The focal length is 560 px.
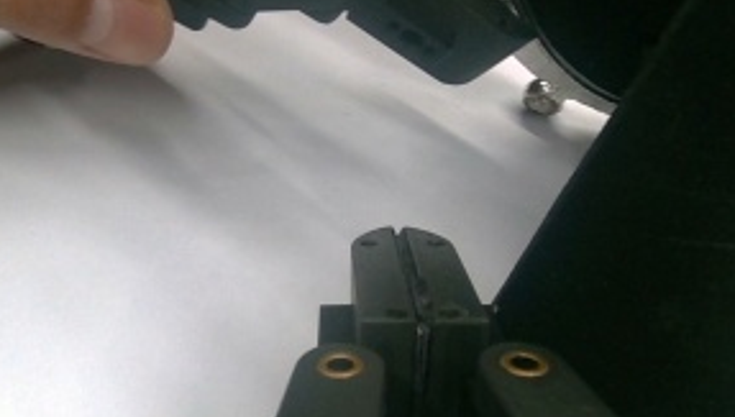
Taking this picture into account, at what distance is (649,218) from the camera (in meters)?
0.082

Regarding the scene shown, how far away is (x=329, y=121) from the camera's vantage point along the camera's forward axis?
0.564 ft

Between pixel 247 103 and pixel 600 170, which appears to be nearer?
pixel 600 170

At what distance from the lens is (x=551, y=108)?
177 millimetres

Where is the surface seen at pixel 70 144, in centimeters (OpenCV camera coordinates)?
(-8.8, -1.9, 16.3)

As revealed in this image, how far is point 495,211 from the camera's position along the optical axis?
0.502 feet

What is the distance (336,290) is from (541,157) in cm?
7.4

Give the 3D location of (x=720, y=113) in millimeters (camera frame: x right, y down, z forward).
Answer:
(55, -15, 89)

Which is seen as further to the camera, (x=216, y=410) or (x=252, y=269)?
(x=252, y=269)

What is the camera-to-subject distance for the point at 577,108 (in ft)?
0.590

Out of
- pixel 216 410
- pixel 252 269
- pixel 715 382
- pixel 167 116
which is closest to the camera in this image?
pixel 715 382

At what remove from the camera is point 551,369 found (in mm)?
61

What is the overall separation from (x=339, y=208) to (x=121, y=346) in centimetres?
6.4

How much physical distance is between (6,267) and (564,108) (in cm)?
16.6

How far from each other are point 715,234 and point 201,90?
0.148 meters

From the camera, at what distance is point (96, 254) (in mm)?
140

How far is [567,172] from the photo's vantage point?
163 millimetres

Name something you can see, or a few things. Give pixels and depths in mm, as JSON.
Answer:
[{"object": "broad black panel", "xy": [705, 228], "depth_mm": 81}]
